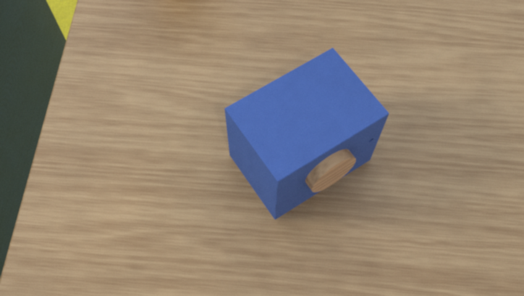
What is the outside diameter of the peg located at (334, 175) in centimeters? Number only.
4.0
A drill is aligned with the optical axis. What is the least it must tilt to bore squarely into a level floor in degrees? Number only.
26
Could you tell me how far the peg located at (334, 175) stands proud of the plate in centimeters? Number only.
0.8
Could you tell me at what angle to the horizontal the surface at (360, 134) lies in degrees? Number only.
89
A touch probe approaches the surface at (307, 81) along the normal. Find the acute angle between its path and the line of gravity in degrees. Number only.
0
